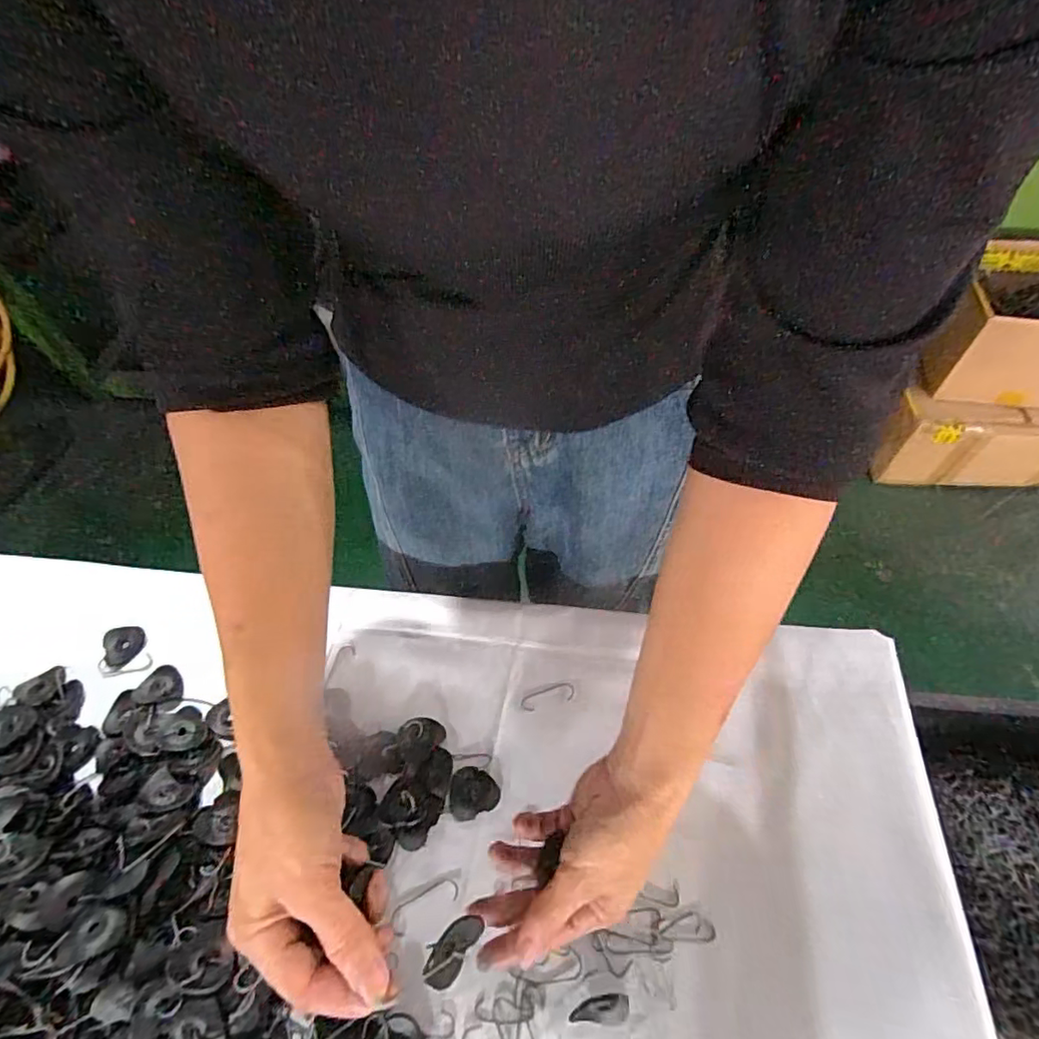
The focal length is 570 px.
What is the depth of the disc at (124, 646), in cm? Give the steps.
Endpoints: (119, 627), (119, 670)
True size ≈ 3.8 cm
Size in pixels = 670 − 627 = 43 px
Distance = focal length × true size / size in pixels = 570 × 3.8 / 43 = 50.4 cm
